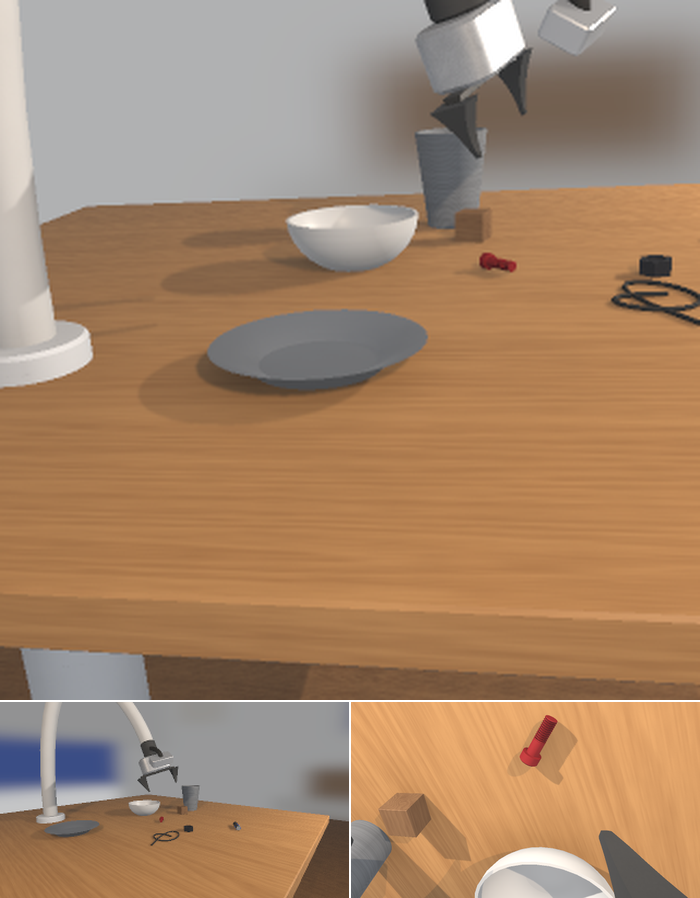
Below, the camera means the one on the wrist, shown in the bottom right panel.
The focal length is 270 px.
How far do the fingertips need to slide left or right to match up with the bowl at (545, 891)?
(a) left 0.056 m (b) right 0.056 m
(b)
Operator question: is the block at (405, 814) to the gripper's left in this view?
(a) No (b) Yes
(b)
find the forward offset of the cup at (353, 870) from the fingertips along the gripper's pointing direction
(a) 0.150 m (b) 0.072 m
(b)
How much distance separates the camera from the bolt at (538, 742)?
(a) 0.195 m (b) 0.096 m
(a)
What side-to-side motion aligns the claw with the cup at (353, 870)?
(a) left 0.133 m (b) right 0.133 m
(a)
